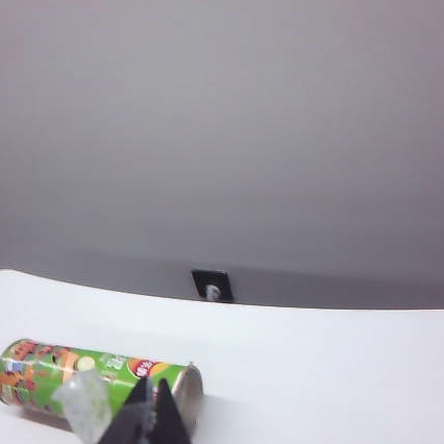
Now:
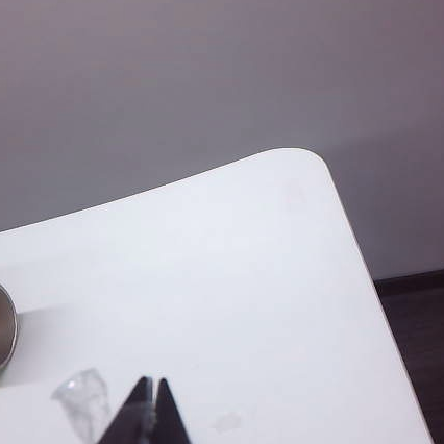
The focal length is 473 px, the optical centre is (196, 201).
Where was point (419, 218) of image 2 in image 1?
out of view
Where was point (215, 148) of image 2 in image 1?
[385, 253]
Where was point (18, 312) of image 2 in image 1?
[204, 393]
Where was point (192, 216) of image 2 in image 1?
[370, 356]
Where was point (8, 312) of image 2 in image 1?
[199, 393]
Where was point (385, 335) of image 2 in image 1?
out of view
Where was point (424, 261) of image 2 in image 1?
out of view
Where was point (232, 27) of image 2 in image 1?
[439, 155]
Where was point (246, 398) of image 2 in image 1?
out of view
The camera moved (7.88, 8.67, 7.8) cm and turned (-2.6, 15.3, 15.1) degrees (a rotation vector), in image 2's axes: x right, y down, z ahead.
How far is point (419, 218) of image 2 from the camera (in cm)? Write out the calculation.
Match in image 1: out of view, so can't triangulate
Depth ≈ 94.2 cm
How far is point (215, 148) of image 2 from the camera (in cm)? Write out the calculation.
Match in image 1: (385, 253)
Lens distortion: small
With the camera's turn undone = (385, 253) rotated by (2.6, -15.3, -15.1) degrees = (254, 197)
Parallax in y = 197 − 148 = 49 px
Pixels from centre = 197 − 201 = -4 px
Depth = (focal length × move down − pixels from centre × move ahead) / parallax = (473 × 8.67 − (-4) × 7.8) / 49 = (4100.91 − (-31.2)) / 49 = 4132.11 / 49 = 84.3 cm
